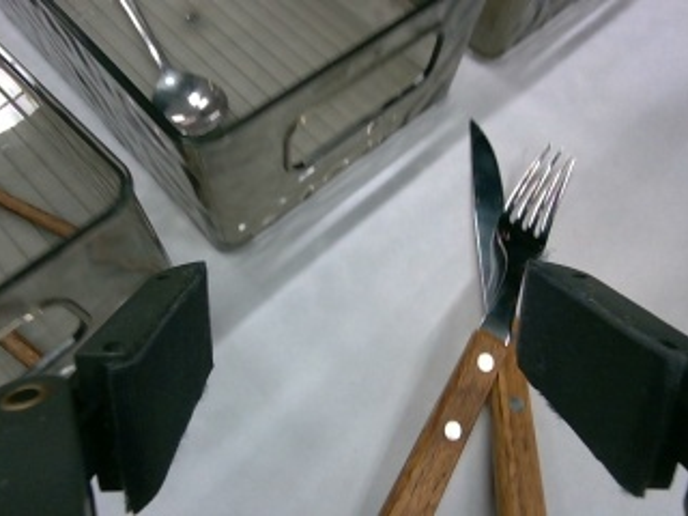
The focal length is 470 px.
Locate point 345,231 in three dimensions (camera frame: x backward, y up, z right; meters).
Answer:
(-0.211, 0.012, 0.000)

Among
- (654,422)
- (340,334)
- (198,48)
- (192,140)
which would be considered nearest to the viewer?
(654,422)

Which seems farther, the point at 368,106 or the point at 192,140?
the point at 368,106

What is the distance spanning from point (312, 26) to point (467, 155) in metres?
0.115

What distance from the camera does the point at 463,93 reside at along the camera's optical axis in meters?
0.252

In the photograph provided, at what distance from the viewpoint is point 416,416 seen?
180mm

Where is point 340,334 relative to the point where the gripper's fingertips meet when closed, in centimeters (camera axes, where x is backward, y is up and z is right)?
(-7.7, -2.3, -0.7)

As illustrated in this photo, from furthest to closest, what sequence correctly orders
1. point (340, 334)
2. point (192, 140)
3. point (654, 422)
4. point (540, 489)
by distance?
point (340, 334)
point (540, 489)
point (192, 140)
point (654, 422)

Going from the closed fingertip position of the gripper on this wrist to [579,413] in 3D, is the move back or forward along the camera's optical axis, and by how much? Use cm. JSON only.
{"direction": "back", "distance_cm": 2.9}

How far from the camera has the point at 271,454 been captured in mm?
169

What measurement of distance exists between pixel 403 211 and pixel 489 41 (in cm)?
11.3

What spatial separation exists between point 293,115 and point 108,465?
0.117m

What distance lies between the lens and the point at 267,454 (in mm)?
169

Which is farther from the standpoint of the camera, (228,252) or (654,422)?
(228,252)

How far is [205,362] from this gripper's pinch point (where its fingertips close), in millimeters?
41

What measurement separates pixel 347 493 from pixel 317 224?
4.32 inches

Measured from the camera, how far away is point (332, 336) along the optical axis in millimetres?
190

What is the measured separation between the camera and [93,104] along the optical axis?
0.688 feet

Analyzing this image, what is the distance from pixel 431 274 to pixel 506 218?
4.5 cm

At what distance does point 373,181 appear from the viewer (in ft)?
0.734

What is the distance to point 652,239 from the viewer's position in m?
0.223

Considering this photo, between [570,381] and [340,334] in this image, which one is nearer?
[570,381]

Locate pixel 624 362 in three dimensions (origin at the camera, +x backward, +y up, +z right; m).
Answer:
(-0.074, -0.016, 0.044)

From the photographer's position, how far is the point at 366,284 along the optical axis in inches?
7.92

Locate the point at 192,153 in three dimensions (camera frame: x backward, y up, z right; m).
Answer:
(-0.137, 0.031, -0.045)

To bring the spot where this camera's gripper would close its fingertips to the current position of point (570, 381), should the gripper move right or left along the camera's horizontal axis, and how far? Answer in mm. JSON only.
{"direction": "right", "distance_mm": 36}

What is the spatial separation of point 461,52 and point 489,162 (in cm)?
5.3
